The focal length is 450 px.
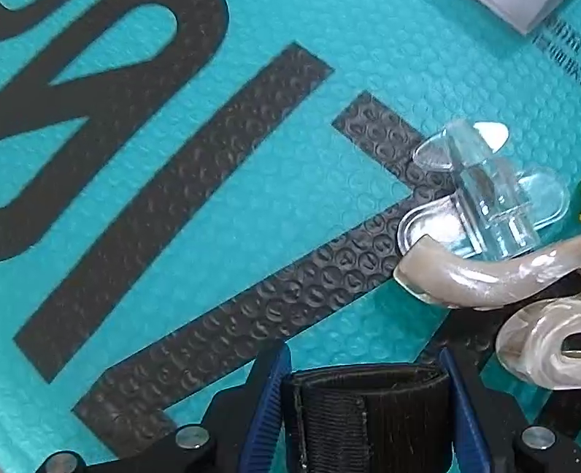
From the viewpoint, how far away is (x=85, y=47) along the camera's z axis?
0.186 m

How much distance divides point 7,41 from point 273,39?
146 millimetres

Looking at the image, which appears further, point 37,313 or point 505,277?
point 37,313

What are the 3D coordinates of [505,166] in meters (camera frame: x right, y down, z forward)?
(0.079, -0.026, 0.152)

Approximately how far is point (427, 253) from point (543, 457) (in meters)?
0.080

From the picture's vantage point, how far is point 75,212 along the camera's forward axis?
0.166 m

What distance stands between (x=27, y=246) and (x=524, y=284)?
0.186 m

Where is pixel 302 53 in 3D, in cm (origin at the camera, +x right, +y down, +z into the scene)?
(0.3, -7.9, 18.4)

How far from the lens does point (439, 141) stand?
0.165m

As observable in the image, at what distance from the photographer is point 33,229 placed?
0.163m

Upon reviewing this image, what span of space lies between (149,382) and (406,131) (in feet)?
0.456

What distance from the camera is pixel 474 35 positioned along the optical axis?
0.620 feet

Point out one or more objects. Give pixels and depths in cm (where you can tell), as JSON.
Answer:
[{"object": "pearly wavy hair clip", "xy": [551, 311], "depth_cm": 12.6}, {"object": "clear clip", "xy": [494, 194]}, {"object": "black fabric strap", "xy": [369, 428], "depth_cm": 8.9}, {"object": "teal mat", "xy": [187, 194], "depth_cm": 16.8}]

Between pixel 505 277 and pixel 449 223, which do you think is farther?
pixel 449 223

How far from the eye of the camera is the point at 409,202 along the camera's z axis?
0.168 meters

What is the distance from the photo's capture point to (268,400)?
9.6 cm

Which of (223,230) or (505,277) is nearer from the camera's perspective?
(505,277)

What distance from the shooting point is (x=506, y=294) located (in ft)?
0.423
